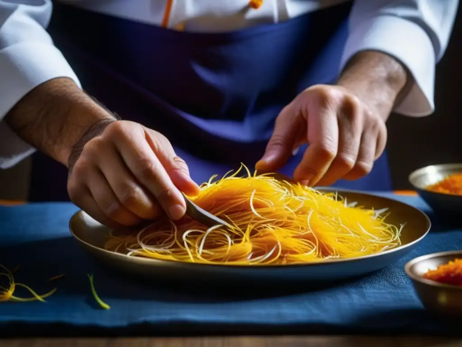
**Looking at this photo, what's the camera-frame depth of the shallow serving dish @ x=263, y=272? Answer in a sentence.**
The shallow serving dish @ x=263, y=272 is at a depth of 0.646 meters.

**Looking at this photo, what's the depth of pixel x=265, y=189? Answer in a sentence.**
Pixel x=265, y=189 is at a depth of 0.792 meters.

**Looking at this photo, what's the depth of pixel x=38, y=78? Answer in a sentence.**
Pixel x=38, y=78 is at a depth of 0.888 meters.

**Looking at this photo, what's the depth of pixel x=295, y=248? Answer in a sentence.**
Pixel x=295, y=248 is at a depth of 0.718 meters.

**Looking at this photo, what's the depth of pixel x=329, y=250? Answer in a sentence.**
Pixel x=329, y=250 is at a depth of 0.732 meters.

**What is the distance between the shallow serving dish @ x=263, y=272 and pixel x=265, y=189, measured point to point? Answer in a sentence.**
Pixel x=265, y=189 lies at a distance from the shallow serving dish @ x=263, y=272 of about 0.159 meters.

